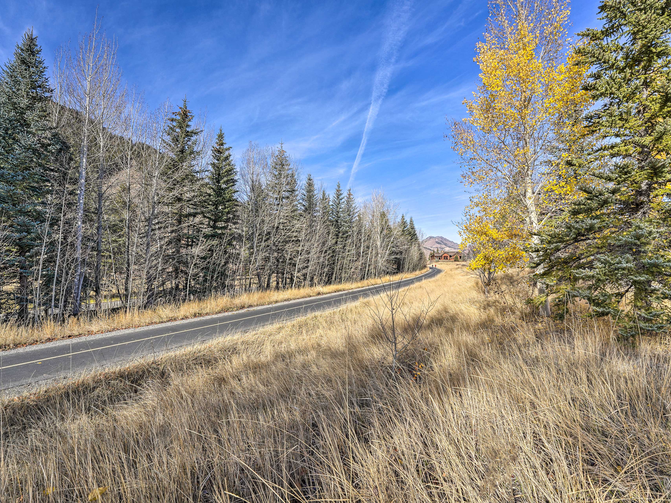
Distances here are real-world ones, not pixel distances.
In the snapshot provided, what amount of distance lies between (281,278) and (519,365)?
26.2 m

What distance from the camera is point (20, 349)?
7.81 metres

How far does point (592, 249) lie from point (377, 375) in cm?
446

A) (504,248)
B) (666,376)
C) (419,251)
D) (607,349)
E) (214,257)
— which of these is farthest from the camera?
(419,251)

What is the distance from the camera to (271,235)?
72.4 ft

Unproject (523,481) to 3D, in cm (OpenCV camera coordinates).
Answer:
(106, 129, 143)

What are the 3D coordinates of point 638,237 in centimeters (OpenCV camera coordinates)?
(484, -22, 397)

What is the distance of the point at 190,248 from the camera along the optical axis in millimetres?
16858

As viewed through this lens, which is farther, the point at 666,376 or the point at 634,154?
the point at 634,154

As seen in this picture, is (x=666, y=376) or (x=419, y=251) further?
(x=419, y=251)

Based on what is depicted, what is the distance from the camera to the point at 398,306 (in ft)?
12.1

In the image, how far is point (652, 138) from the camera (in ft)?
13.0

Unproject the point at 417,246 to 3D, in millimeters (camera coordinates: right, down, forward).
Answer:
(17853, -970, 55501)

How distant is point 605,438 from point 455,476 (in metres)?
1.11

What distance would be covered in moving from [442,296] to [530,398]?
1181 centimetres

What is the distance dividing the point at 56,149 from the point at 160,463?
17101mm

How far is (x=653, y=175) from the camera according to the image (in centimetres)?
401

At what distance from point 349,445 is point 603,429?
6.08 ft

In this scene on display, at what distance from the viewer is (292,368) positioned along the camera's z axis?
446 centimetres

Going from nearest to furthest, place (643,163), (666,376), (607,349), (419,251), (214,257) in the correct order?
(666,376)
(607,349)
(643,163)
(214,257)
(419,251)

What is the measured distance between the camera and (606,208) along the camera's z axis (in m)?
4.60

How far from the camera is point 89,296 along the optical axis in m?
14.4
